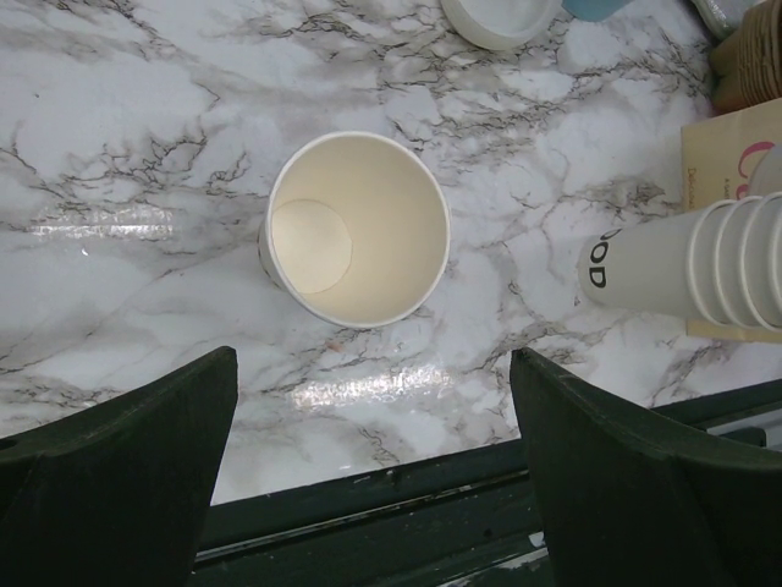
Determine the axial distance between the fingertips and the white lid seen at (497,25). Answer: Around 283 millimeters
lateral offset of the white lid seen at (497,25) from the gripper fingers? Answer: Right by 80 millimeters
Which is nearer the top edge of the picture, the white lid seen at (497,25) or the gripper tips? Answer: The white lid seen at (497,25)
